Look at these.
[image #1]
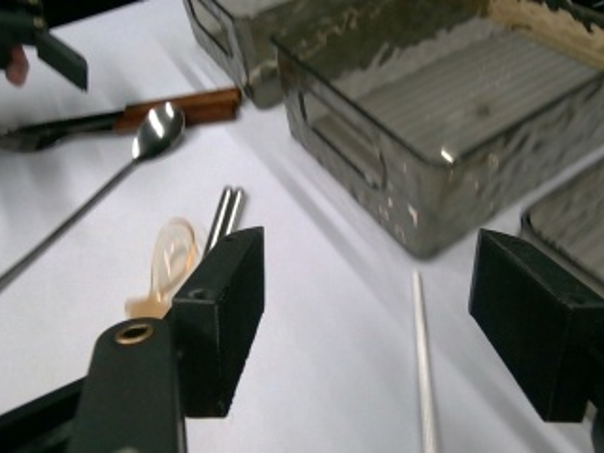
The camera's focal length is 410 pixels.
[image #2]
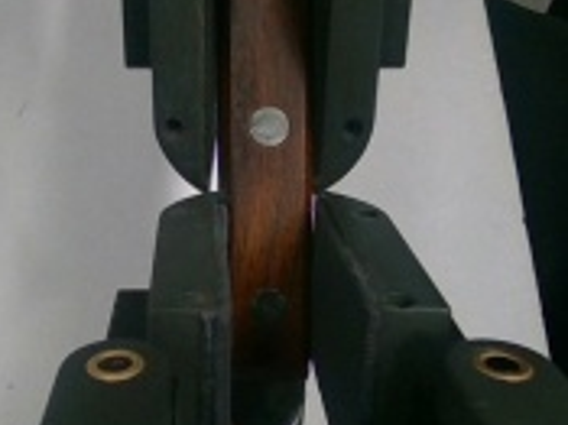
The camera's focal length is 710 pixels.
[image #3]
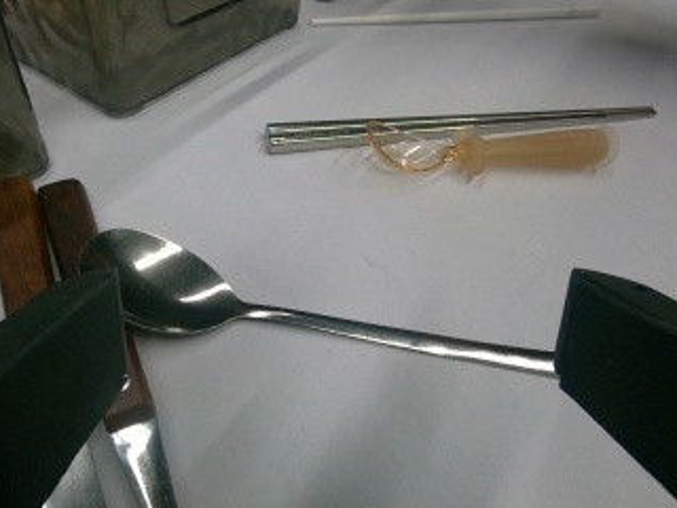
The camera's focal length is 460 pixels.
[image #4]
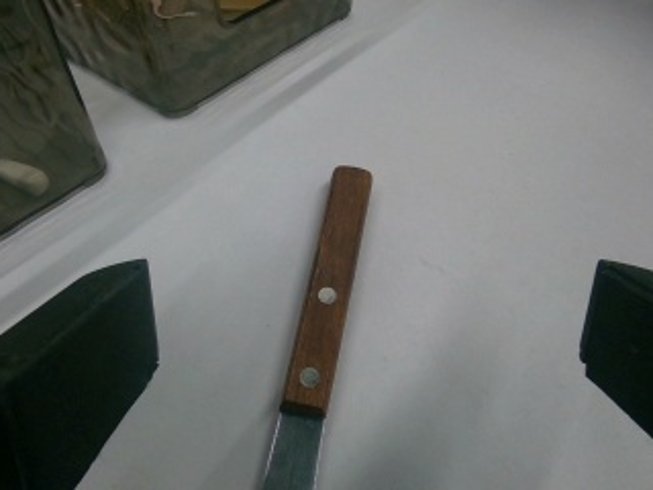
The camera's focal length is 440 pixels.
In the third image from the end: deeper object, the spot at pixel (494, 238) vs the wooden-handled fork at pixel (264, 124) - The spot at pixel (494, 238).
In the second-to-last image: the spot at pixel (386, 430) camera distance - 0.139 meters.
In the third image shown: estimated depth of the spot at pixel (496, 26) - 0.341 meters.
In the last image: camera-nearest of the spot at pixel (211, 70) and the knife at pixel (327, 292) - The knife at pixel (327, 292).
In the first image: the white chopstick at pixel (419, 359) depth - 0.195 meters.
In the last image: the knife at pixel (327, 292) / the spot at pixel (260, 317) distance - 0.025 meters.
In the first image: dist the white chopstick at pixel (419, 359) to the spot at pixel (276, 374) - 0.070 meters.
